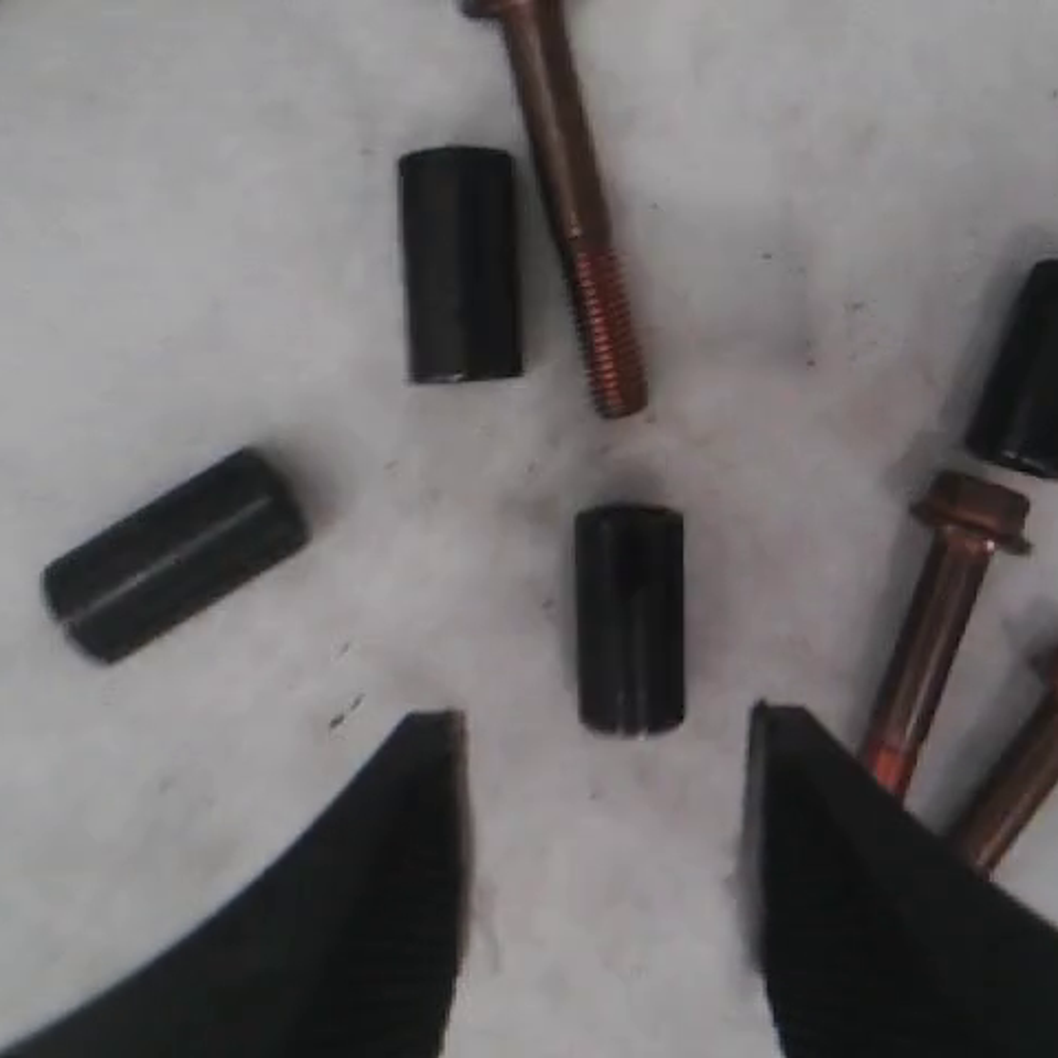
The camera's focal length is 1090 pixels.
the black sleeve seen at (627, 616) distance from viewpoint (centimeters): 17
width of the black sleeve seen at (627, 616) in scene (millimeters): 17
